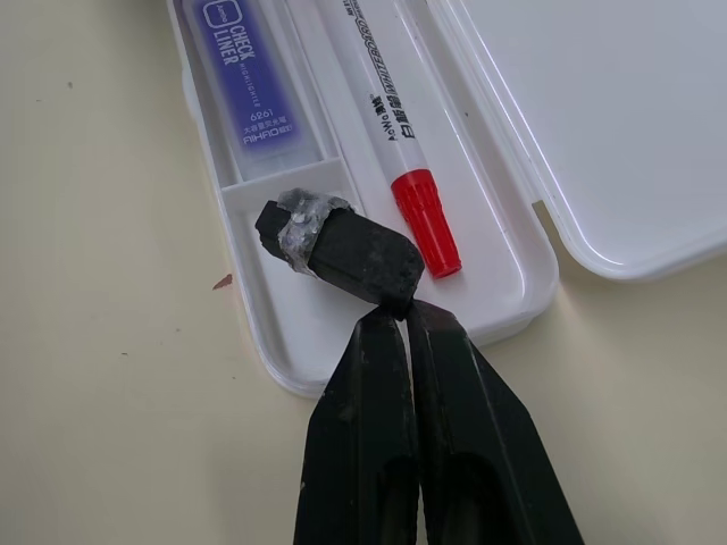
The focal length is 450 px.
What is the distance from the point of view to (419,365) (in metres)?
0.08

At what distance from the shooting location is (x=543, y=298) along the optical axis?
133mm

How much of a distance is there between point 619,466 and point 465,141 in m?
0.11

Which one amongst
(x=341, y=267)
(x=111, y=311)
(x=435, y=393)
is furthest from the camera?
(x=111, y=311)

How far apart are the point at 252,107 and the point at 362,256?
75 millimetres

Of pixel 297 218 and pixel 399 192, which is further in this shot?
pixel 399 192

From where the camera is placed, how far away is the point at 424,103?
6.07 inches

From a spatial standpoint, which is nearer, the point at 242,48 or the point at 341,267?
the point at 341,267

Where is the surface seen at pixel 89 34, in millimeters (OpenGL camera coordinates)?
(-100, 89, -165)

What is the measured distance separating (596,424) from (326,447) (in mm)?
100

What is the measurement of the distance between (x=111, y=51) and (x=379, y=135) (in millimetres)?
106

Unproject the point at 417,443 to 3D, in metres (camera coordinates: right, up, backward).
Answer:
(0.008, -0.024, -0.062)

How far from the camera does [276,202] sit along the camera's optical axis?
0.10 m

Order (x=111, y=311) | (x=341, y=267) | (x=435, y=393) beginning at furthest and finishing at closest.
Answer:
(x=111, y=311) > (x=341, y=267) > (x=435, y=393)

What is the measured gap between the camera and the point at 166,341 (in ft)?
0.43

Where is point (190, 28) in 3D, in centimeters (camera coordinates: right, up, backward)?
(-5.7, 8.3, -15.2)

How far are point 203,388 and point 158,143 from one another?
84 mm

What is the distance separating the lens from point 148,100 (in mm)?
156

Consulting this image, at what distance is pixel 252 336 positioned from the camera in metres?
0.13

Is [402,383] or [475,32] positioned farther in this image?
[475,32]

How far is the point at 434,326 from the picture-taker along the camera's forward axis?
8.3cm

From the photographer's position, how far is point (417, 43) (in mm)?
162

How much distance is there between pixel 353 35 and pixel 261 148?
53 millimetres
